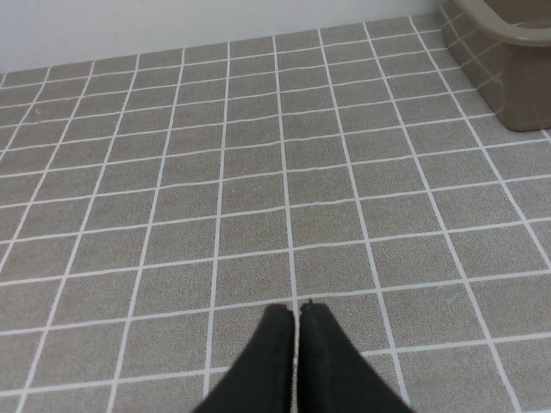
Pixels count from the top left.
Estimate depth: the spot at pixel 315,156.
approx. 39.0 cm
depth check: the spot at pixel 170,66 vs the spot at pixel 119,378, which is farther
the spot at pixel 170,66
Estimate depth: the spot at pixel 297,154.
approx. 39.5 cm
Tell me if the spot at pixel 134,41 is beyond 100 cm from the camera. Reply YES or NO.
NO
